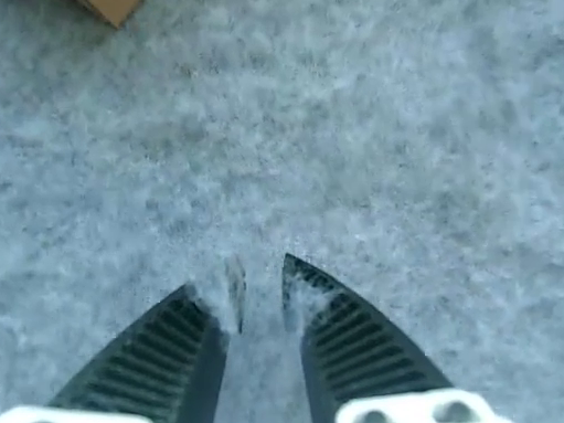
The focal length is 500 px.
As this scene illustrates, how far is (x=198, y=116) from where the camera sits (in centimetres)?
14.3

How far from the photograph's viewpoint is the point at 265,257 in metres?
0.137

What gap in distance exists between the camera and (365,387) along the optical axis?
87 millimetres

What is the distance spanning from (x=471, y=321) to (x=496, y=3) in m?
0.085

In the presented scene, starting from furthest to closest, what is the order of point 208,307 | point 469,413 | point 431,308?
point 431,308, point 208,307, point 469,413

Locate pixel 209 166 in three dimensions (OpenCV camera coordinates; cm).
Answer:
(-2.1, -1.3, 14.1)

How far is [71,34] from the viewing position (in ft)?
0.490

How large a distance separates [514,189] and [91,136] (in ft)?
0.390

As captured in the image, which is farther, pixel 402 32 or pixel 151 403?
pixel 402 32

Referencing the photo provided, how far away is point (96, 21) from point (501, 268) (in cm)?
13.5

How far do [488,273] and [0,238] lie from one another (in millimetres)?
137

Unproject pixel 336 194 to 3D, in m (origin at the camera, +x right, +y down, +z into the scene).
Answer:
(0.015, -0.005, 0.137)

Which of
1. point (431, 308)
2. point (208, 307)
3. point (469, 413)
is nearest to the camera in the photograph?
point (469, 413)

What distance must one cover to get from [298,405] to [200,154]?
0.073 metres

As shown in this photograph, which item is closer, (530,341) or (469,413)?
(469,413)

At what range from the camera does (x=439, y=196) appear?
0.134m

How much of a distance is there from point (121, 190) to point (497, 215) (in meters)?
0.103

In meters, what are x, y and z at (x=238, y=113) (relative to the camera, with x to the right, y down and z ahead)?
(-0.012, -0.028, 0.141)

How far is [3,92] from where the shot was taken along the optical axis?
0.150 m

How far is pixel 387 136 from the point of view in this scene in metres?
0.136

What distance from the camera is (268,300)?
13.6 cm

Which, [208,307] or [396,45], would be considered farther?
[396,45]

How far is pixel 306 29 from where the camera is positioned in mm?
141
